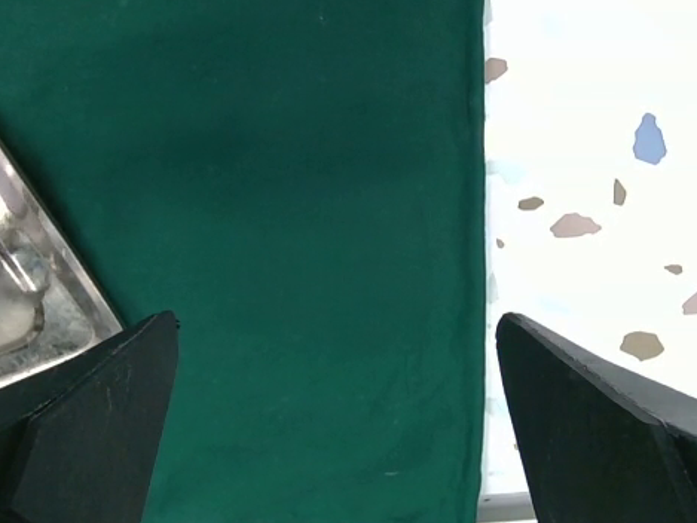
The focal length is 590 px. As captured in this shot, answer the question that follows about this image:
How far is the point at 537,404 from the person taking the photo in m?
0.12

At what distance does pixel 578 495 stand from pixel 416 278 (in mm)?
166

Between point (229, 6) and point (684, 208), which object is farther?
point (684, 208)

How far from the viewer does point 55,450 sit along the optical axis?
0.09 meters

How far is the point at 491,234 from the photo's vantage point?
0.26 m

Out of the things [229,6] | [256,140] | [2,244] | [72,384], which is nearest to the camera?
[72,384]

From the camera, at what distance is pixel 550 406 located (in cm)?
11.3

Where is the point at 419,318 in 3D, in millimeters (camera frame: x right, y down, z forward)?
(33, 26, 272)

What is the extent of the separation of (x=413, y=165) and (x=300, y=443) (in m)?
0.16

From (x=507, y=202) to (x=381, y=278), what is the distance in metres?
0.06

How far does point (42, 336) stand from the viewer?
0.915 feet

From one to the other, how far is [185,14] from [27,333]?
17.0cm

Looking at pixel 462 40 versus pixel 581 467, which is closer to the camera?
pixel 581 467

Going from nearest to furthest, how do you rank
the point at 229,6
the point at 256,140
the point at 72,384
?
1. the point at 72,384
2. the point at 229,6
3. the point at 256,140

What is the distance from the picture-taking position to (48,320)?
0.27m

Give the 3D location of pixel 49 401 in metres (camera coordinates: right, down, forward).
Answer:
(-0.045, 0.021, 0.088)

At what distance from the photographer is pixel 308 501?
0.32 m

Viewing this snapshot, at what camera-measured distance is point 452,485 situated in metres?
0.32

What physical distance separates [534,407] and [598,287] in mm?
163

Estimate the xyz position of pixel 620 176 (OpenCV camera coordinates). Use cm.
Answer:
(11.3, -3.5, 24.2)

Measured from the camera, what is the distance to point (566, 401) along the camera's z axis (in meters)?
0.10

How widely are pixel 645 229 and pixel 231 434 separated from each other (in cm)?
22.2

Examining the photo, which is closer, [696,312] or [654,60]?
[654,60]
